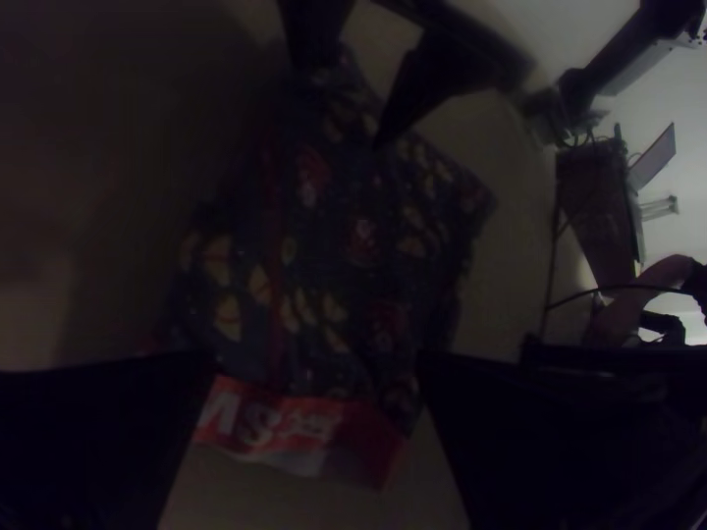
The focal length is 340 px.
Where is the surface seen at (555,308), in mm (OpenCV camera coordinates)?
(295, 61, 427)

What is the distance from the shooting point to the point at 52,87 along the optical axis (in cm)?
12.3

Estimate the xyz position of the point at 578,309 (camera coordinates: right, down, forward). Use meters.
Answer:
(0.399, 0.075, 0.497)

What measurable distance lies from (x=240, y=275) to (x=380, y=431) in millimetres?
134

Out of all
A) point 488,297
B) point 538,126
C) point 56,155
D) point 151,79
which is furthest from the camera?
point 538,126

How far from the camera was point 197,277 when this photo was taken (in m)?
0.13

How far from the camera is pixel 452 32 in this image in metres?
0.12

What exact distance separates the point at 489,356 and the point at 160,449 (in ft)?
1.05

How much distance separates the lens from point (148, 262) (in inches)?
6.26

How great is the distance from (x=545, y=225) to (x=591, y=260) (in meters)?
0.59

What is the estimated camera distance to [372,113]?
0.21 m

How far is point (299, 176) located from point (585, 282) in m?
0.59

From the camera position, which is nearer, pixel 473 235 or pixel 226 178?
pixel 226 178

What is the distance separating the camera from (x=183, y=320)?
12.7 cm

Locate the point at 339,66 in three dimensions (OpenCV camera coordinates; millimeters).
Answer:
(-6, -134, 200)

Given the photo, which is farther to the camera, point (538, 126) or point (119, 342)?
point (538, 126)

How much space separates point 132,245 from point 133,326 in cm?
4.4

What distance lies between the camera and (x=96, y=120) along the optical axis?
0.14 meters

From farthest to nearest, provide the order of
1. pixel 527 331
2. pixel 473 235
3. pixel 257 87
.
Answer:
pixel 527 331 > pixel 473 235 > pixel 257 87

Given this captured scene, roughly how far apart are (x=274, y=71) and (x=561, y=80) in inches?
16.63

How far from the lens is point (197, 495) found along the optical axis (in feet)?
0.52

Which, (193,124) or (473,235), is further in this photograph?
(473,235)

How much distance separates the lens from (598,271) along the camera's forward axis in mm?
812
